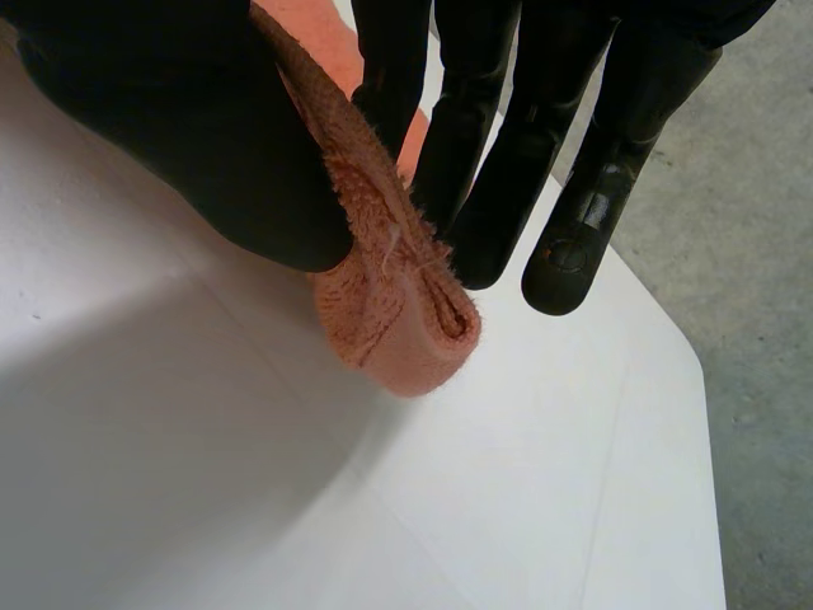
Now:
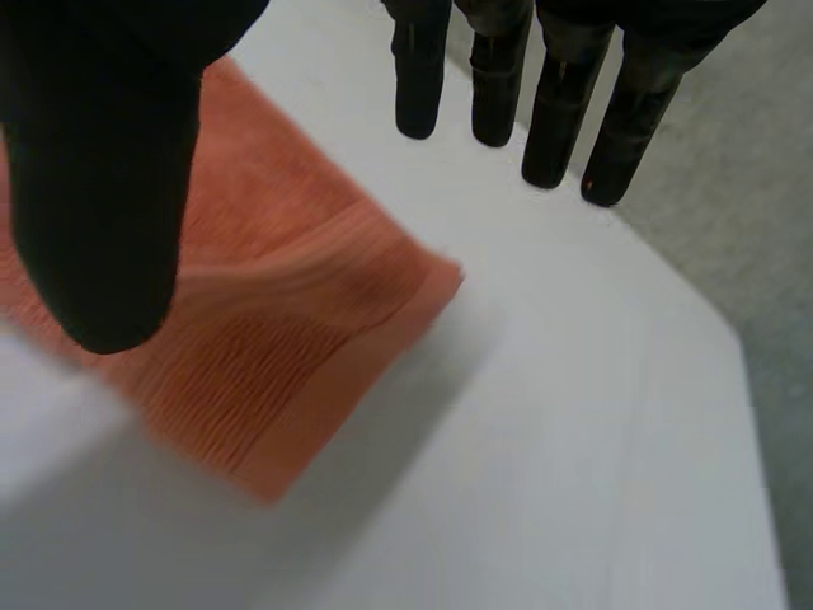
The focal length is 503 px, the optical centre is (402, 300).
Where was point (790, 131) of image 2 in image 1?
[774, 171]
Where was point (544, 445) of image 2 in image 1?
[524, 478]
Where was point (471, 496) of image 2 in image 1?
[454, 533]
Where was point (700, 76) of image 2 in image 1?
[697, 106]
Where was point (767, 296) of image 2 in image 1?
[733, 327]
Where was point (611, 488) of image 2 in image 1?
[583, 523]
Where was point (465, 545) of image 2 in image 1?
[445, 587]
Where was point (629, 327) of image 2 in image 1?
[606, 352]
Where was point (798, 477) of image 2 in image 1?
[738, 498]
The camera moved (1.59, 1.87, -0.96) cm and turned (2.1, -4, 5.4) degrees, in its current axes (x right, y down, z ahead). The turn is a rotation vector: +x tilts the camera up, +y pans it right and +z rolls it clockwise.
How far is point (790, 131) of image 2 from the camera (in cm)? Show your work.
Same point in image 1: (774, 171)
Lens distortion: small
Without the rotation = (774, 171) rotated by (-2.1, 4, -5.4) degrees = (813, 146)
Disparity in x = 813 - 790 = 23 px
Pixels from centre = 813 - 402 = 411 px
Depth = (focal length × move right - pixels from centre × move ahead) / disparity = (503 × 1.59 - 411 × (-0.96)) / 23 = (799.77 - (-394.56)) / 23 = 1194.33 / 23 = 51.9 cm
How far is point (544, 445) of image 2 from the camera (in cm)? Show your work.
Same point in image 1: (524, 478)
Lens distortion: small
Without the rotation = (524, 478) rotated by (-2.1, 4, -5.4) degrees = (582, 489)
Disparity in y = 489 - 445 = 44 px
Pixels from centre = 489 - 300 = 189 px
Depth = (focal length × move down - pixels from centre × move ahead) / disparity = (503 × 1.87 - 189 × (-0.96)) / 44 = (940.61 - (-181.44)) / 44 = 1122.05 / 44 = 25.5 cm
